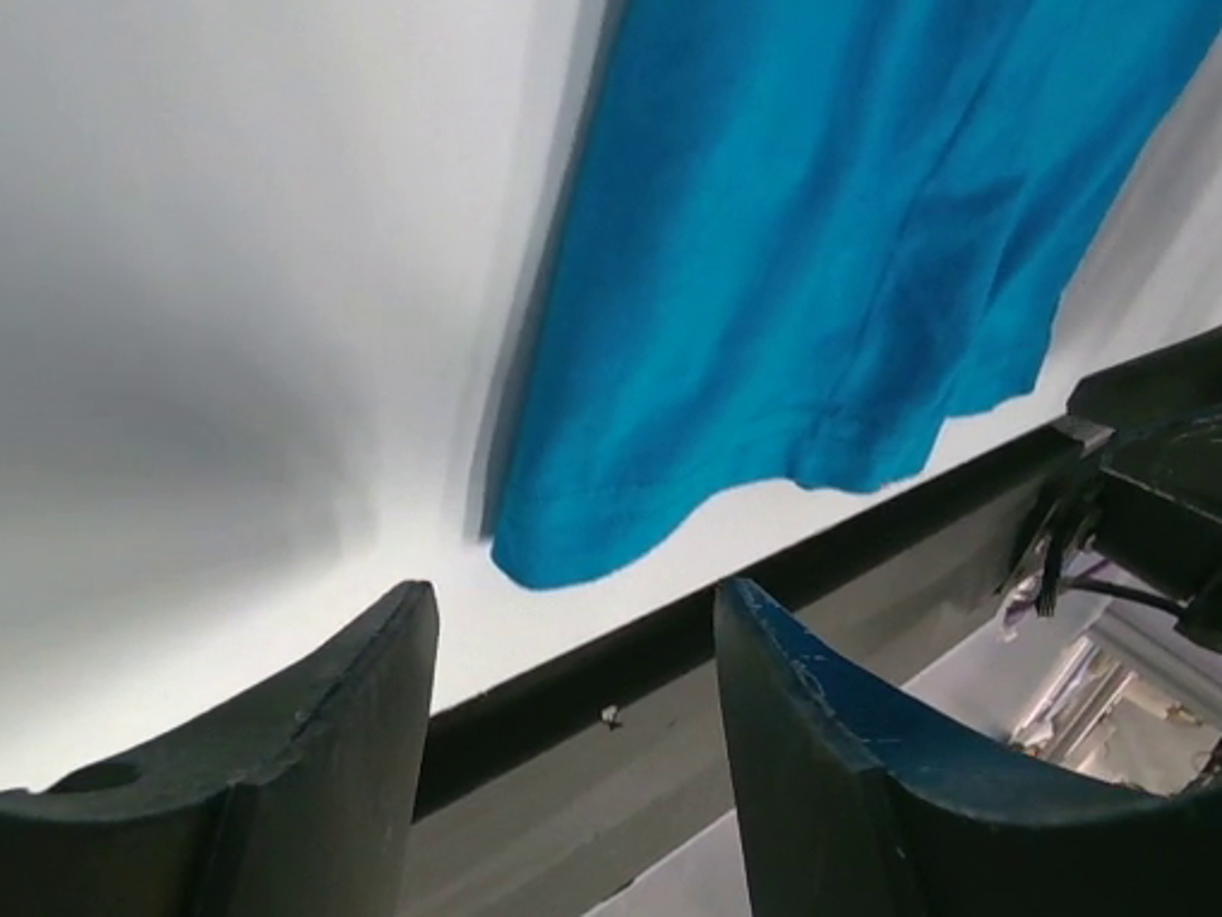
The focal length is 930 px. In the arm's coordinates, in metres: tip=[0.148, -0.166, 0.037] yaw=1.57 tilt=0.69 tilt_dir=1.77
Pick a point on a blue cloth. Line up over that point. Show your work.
Blue cloth: at (875, 116)
Spot straight below the gripper: (467, 495)
Error right in the image ≈ 0.085 m
Error up in the image ≈ 0.050 m
Image right, in the arm's axes = (cos(yaw), sin(yaw)) = (cos(1.57), sin(1.57)) = (0.001, 1.000)
Image up, in the arm's axes = (-sin(yaw), cos(yaw)) = (-1.000, 0.001)
Move = error right * image right + error up * image up = 0.085 * (0.001, 1.000) + 0.050 * (-1.000, 0.001) = (-0.050, 0.085) m
Target = tip + move = (0.148, -0.166) + (-0.050, 0.085) = (0.098, -0.081) m
Length of the move = sqrt((-0.050)^2 + 0.085^2) = 0.099 m
Lined up already (within 0.02 m)? 0.099 >= 0.02, so no
